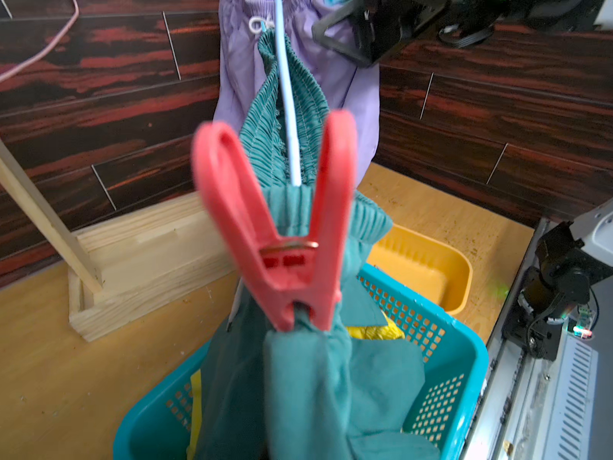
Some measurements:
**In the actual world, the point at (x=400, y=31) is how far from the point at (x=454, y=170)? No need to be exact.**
58 centimetres

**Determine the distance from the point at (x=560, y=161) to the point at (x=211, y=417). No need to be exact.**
80 centimetres

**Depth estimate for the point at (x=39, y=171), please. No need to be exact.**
46 centimetres

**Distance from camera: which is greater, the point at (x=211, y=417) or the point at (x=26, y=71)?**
the point at (x=26, y=71)

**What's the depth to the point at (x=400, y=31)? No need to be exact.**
27 centimetres

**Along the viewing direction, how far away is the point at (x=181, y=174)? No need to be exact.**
67 centimetres

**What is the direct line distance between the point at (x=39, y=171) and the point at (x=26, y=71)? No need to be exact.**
15 centimetres

